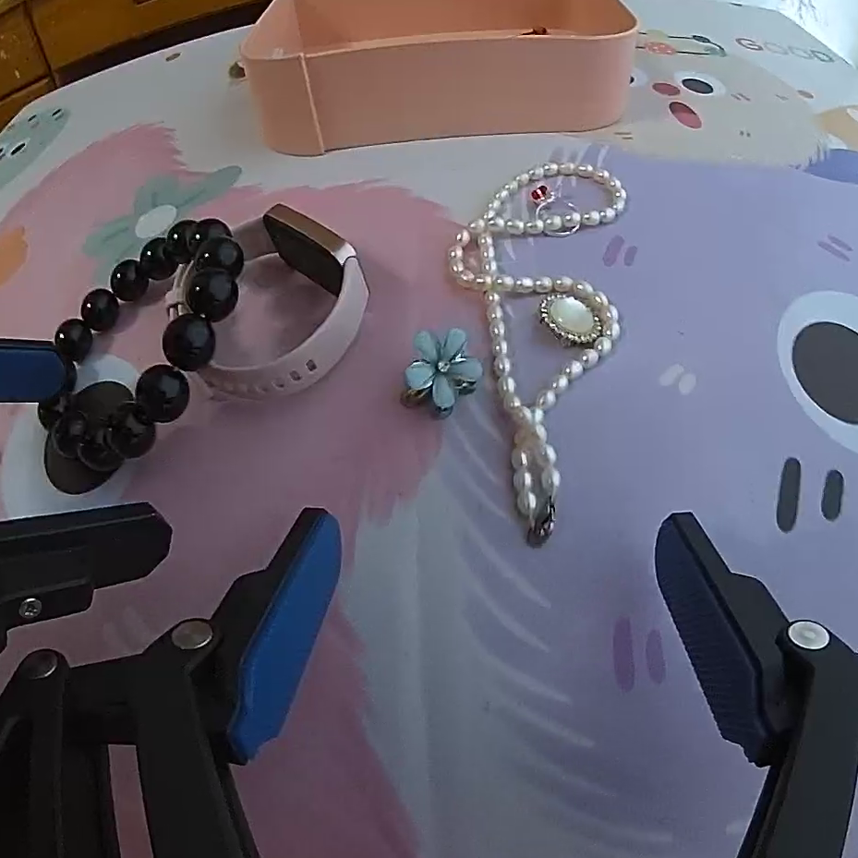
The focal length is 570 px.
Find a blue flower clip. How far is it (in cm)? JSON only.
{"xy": [439, 369], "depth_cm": 14.9}
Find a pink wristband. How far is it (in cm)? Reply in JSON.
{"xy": [296, 309], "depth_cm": 17.7}
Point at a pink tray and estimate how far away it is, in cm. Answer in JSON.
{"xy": [442, 62], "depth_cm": 19.9}
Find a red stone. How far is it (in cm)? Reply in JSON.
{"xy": [553, 209], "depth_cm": 20.3}
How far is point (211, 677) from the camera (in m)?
0.067
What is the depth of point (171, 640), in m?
0.069
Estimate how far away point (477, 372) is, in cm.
15.3
